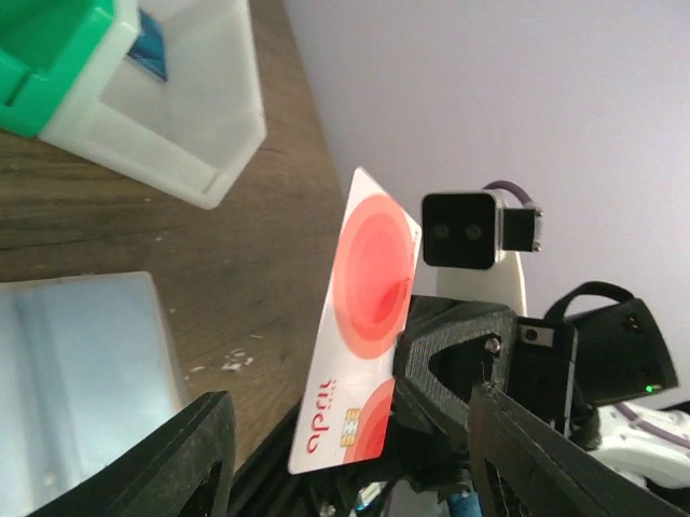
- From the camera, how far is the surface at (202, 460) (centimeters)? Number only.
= 8
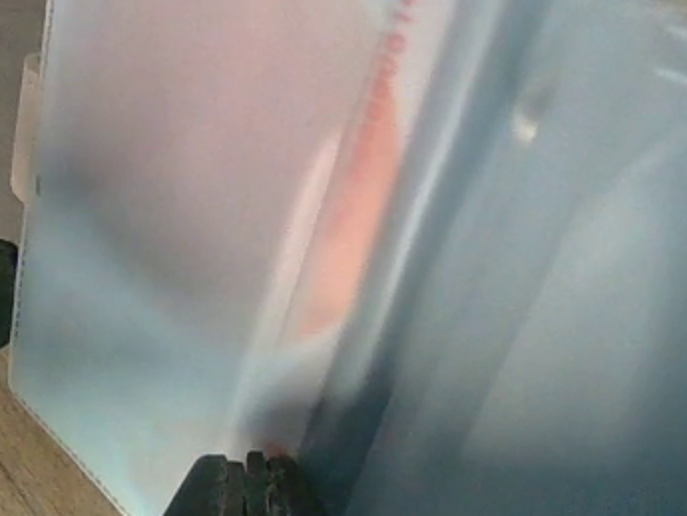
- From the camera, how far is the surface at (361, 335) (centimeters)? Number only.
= 8
